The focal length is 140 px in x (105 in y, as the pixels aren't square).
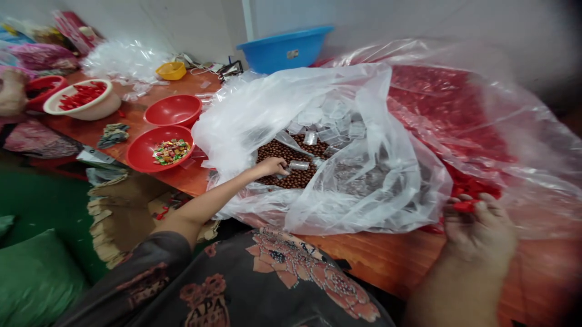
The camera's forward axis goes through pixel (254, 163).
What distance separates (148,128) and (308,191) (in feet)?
2.650

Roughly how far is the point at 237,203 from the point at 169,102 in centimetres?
63.3

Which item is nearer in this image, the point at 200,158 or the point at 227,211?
the point at 227,211

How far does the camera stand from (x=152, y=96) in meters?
0.795

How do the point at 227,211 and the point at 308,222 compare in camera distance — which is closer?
the point at 308,222

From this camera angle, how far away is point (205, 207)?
0.312 metres

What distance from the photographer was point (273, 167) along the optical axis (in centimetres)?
38.5

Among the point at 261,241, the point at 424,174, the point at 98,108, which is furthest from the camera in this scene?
the point at 98,108

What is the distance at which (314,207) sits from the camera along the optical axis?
0.320 meters

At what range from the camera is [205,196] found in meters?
0.317

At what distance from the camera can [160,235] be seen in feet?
0.740

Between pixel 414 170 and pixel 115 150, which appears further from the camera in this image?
pixel 115 150

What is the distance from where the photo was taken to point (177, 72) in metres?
0.812

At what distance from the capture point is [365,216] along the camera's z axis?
303mm

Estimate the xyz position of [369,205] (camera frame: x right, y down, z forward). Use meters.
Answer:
(0.247, 0.119, 0.306)

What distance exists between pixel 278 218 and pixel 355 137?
1.161 feet

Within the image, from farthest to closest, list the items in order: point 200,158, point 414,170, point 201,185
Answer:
1. point 200,158
2. point 201,185
3. point 414,170

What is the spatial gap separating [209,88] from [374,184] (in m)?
0.913

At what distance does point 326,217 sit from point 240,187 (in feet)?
0.705

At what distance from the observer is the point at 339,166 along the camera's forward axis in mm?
374

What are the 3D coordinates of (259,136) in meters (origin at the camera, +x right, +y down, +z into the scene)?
(0.013, -0.094, 0.369)

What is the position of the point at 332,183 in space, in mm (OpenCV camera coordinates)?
(190, 63, 350)

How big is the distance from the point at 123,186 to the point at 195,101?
0.673 metres
